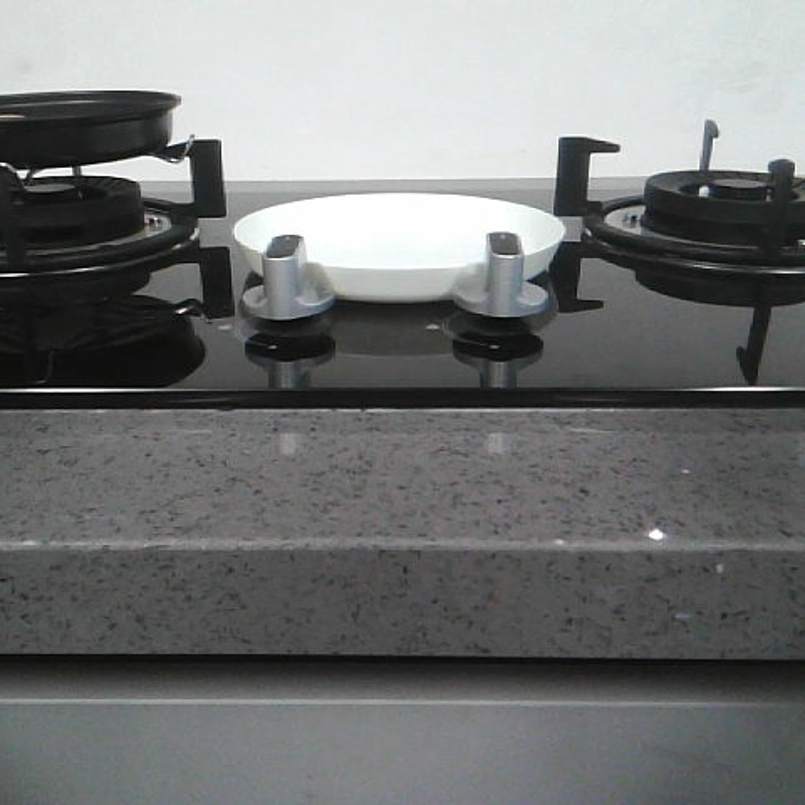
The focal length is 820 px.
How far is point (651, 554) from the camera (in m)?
0.234
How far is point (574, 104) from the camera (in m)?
0.759
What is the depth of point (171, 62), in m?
0.755
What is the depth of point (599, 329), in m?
0.835
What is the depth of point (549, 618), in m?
0.241
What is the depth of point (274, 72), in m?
0.754
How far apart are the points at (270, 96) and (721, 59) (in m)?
0.411
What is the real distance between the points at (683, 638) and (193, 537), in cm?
14.6
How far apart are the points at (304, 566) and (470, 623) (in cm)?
5.2
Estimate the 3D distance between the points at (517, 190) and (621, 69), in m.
0.138
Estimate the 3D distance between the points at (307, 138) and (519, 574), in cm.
62.6
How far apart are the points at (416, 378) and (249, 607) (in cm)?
63.5
